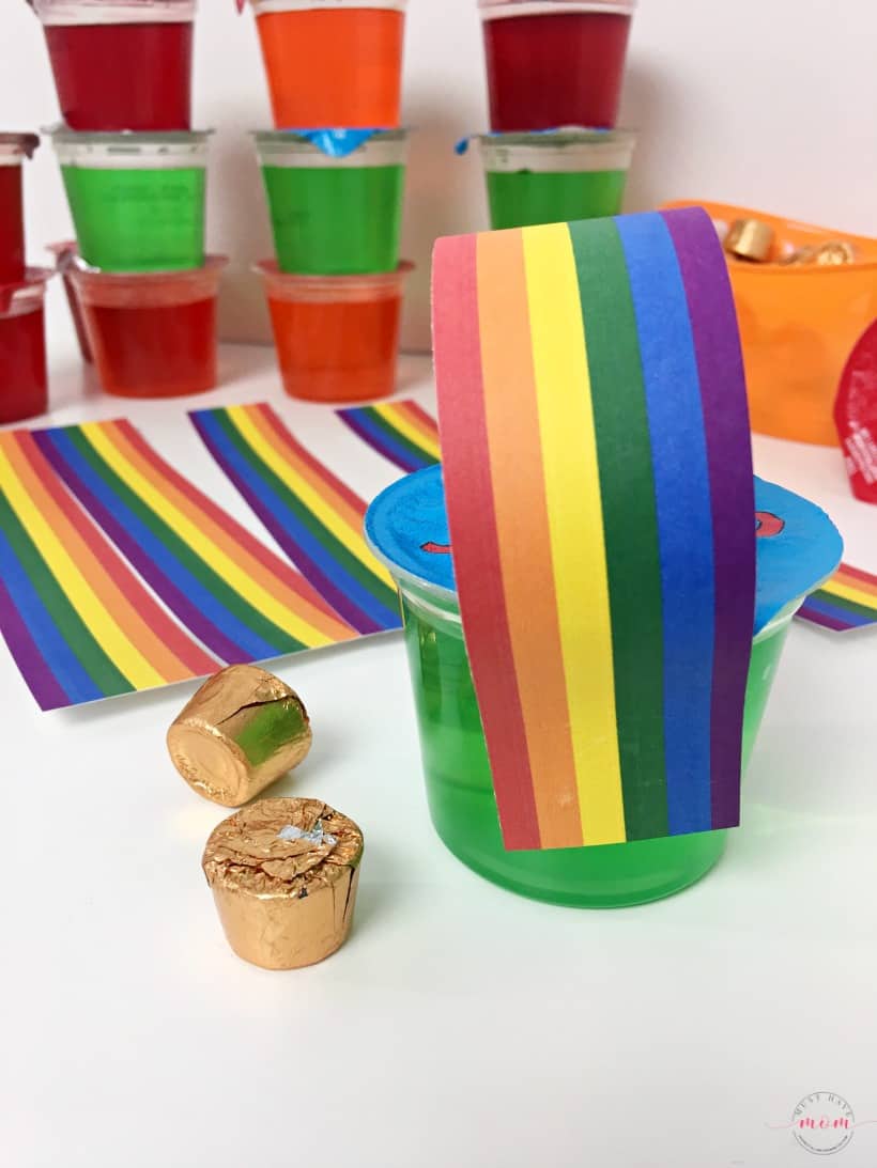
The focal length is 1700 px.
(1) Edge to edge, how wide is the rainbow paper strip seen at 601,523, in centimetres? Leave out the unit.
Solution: 5
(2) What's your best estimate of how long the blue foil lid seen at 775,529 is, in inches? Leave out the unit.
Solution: 3
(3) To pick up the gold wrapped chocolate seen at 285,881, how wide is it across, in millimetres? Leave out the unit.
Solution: 28
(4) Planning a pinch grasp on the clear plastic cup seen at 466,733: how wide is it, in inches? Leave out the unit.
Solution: 3
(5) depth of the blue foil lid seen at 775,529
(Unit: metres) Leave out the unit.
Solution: 0.29
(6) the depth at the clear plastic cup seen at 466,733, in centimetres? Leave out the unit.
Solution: 29
